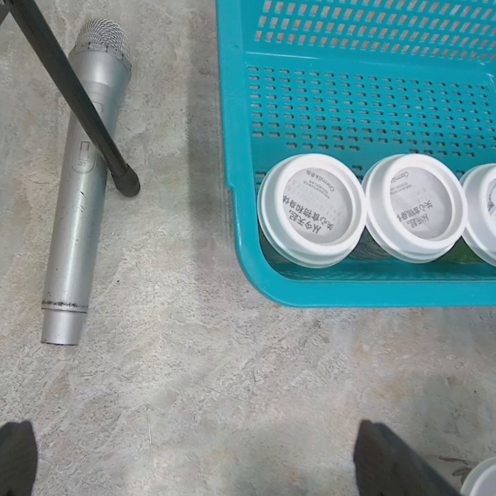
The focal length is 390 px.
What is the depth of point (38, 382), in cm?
26.8
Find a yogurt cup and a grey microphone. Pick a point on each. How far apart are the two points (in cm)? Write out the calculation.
Yogurt cup: at (312, 197), depth ≈ 25.9 cm
Grey microphone: at (97, 58), depth ≈ 29.2 cm
Difference across the image ≈ 17.9 cm
Depth difference = 29.2 − 25.9 = 3.3 cm
Straight-line distance = √(difference across the image² + depth difference²) = √(17.9² + 3.3²) = 18.2 cm
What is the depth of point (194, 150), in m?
0.333
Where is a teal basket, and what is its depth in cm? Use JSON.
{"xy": [460, 48], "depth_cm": 38.1}
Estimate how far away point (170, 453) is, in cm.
26.9
